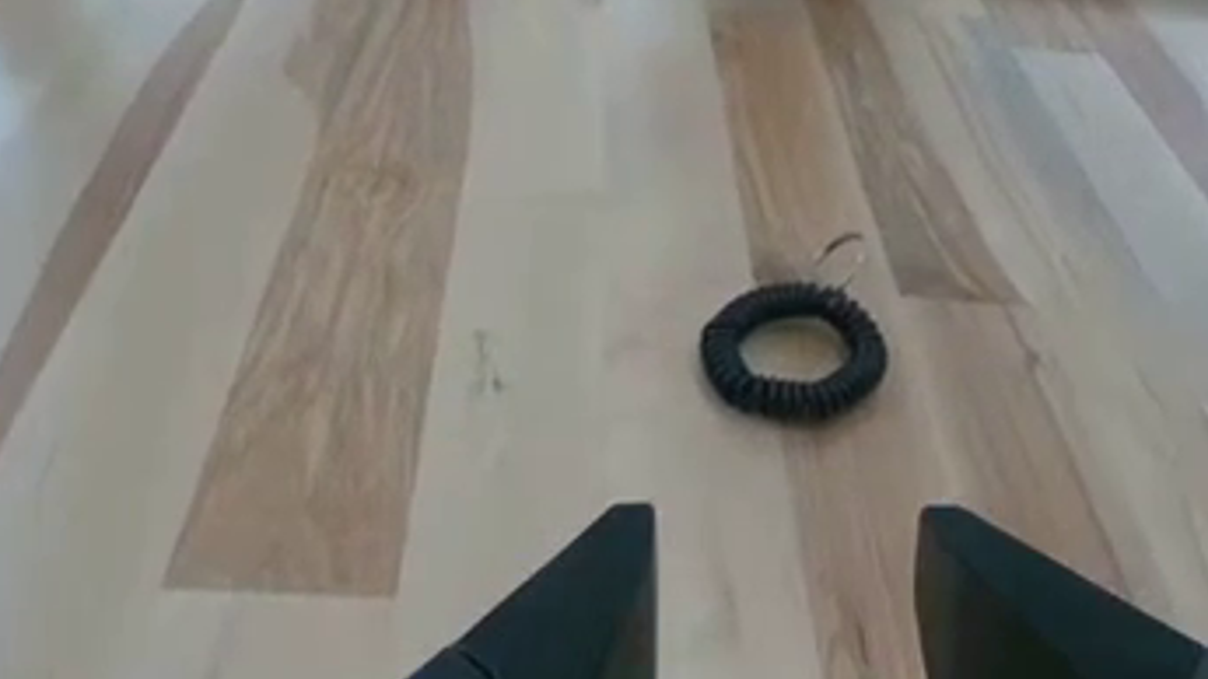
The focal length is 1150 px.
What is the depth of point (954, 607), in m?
0.09
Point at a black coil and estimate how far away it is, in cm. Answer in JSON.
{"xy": [796, 302], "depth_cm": 31.5}
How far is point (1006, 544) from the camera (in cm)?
9.6
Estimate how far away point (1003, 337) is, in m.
0.33
